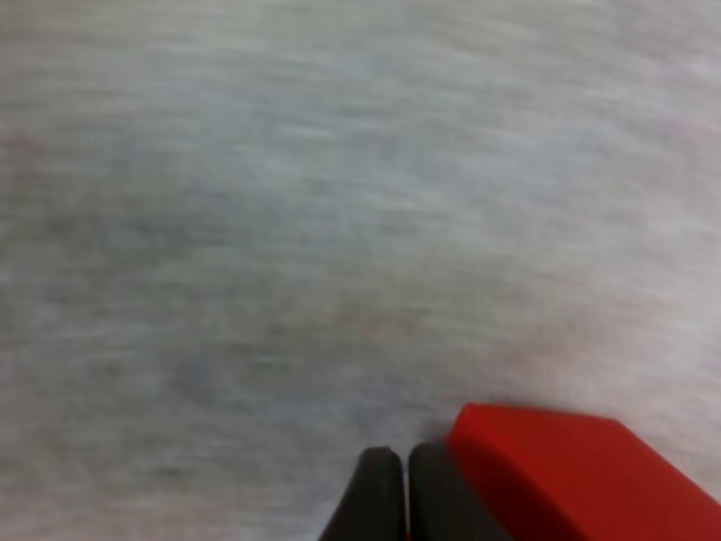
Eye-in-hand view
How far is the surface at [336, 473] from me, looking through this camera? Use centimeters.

about 12.5 centimeters

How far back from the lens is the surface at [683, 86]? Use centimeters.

about 11.2 centimeters

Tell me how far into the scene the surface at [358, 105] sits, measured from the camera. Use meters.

about 0.102 meters

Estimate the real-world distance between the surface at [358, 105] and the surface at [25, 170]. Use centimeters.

about 4.5 centimeters

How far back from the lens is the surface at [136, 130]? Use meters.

about 0.096 meters

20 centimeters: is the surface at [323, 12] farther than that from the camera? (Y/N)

N

